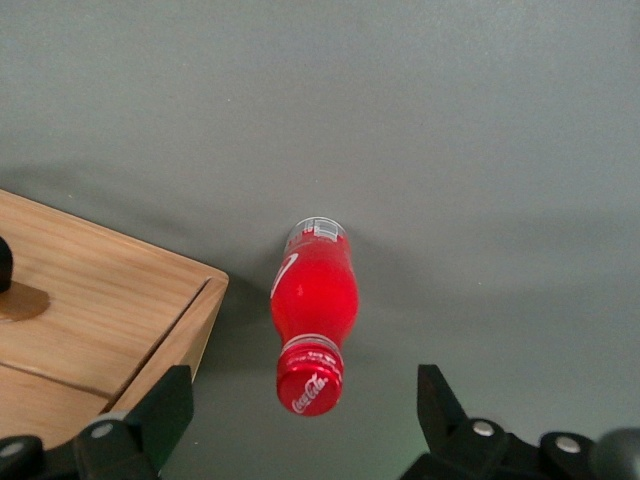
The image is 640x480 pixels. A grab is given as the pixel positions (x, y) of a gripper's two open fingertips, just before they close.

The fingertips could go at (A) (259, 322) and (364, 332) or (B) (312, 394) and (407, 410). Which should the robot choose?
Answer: A

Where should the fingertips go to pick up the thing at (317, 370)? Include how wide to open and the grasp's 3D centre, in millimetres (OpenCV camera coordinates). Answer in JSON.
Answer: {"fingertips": [[243, 323], [378, 348]], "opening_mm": 65, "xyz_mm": [-6, 45, 181]}

